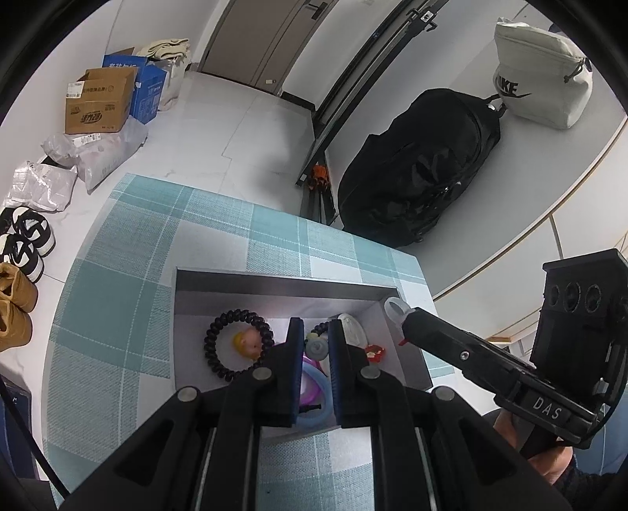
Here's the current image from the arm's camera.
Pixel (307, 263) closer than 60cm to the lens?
yes
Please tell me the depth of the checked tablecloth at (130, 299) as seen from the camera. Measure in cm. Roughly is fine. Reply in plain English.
The depth of the checked tablecloth at (130, 299) is 14cm.
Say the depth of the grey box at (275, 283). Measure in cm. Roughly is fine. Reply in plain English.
The estimated depth of the grey box at (275, 283) from the camera is 16cm.
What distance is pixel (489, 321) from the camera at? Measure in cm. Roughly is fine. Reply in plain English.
From where the picture was taken, pixel (489, 321) is about 72cm away.
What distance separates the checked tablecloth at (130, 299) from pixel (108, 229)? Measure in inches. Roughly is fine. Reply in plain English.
The distance of the checked tablecloth at (130, 299) from pixel (108, 229) is about 3in.
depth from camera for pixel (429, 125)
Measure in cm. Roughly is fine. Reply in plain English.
The distance between the lens and pixel (429, 125) is 39cm.
